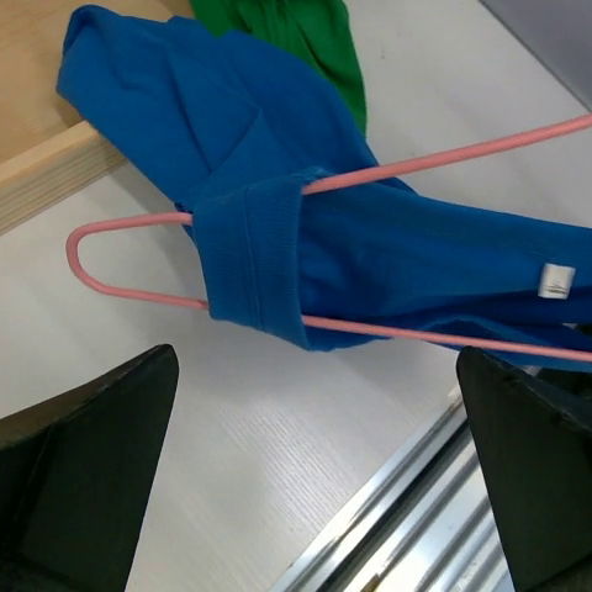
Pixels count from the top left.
How far away is the blue garment at pixel (228, 122) from the hand's fingertips?
a: 5.3 in
b: 11.0 in
Answer: b
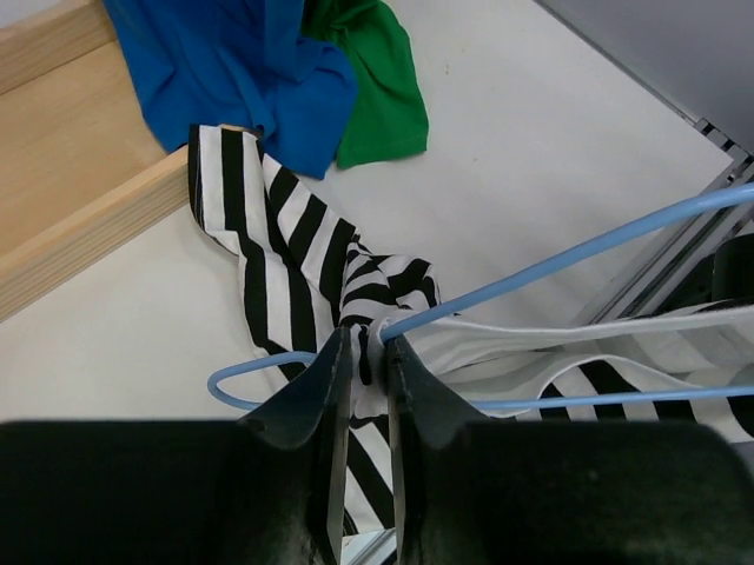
How far away is the blue garment at pixel (210, 61) from the hand's fingertips?
a: 16.8 in
b: 28.8 in
Answer: a
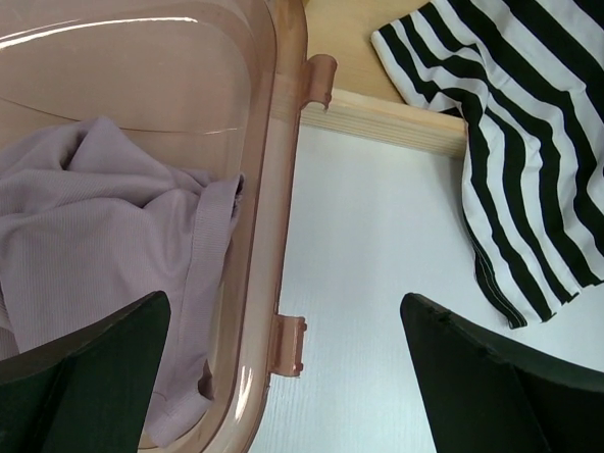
How far away is the mauve garment at pixel (93, 227) from the hand's fingertips?
a: 11.4 in
b: 3.7 in
c: 6.5 in
d: 20.1 in
Answer: c
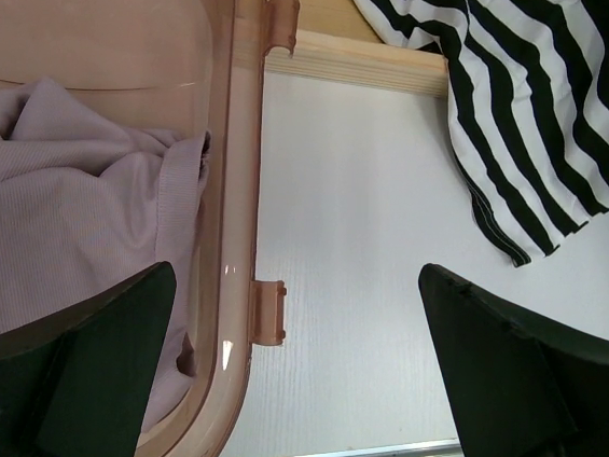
How far away is the mauve garment at pixel (74, 201) from the hand's fingertips?
a: 6.6 in
b: 13.1 in
c: 26.0 in
Answer: a
